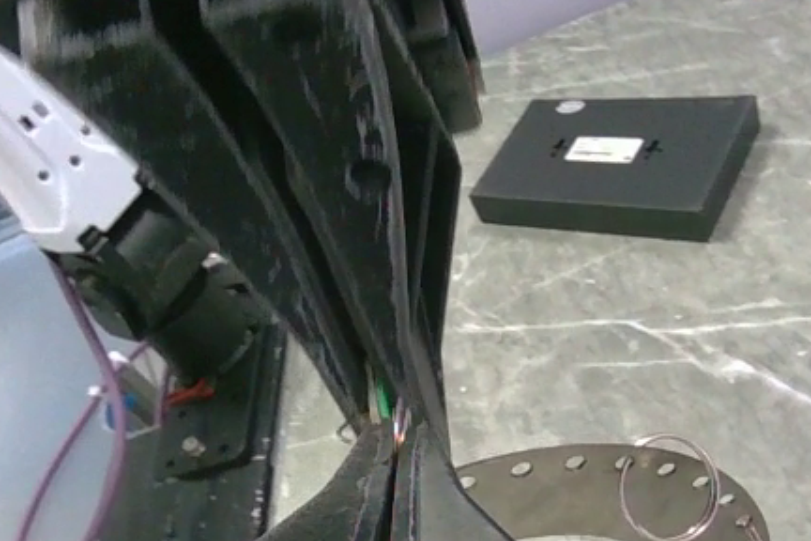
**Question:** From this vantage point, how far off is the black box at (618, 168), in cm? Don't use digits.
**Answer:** Fifty centimetres.

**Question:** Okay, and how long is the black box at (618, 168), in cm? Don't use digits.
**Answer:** Sixteen centimetres.

